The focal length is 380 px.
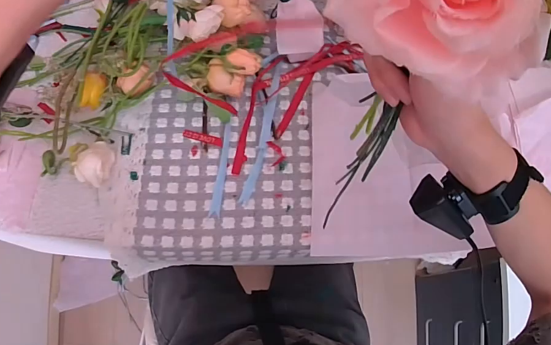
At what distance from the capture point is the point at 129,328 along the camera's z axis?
1.127 metres

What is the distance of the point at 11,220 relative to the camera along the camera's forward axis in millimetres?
372

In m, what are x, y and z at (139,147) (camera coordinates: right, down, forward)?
(-0.155, -0.028, 0.414)

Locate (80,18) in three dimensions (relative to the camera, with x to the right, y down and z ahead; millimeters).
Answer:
(-275, -224, 461)

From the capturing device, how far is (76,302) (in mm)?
1097

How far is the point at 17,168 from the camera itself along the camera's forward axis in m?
0.386

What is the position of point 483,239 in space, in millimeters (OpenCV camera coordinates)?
(199, 65, 313)

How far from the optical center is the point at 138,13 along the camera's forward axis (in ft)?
1.160

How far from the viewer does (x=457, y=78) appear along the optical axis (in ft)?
0.457

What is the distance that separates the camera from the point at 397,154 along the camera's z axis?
0.422 meters

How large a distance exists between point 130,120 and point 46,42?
0.665 ft

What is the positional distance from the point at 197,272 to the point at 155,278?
0.306 feet

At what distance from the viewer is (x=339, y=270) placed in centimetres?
71.0

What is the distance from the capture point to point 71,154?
0.372 meters
